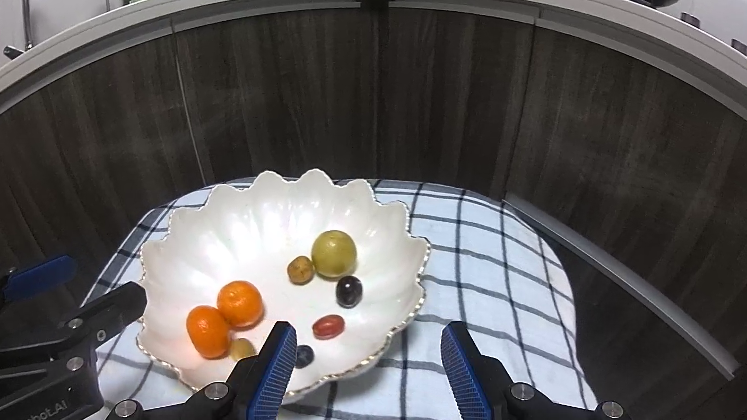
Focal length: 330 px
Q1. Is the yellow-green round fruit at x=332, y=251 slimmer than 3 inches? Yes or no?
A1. yes

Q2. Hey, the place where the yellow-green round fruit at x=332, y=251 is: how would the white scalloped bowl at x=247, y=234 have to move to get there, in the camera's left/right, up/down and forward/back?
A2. 4.3 inches to the right, 0.7 inches down, 2.2 inches back

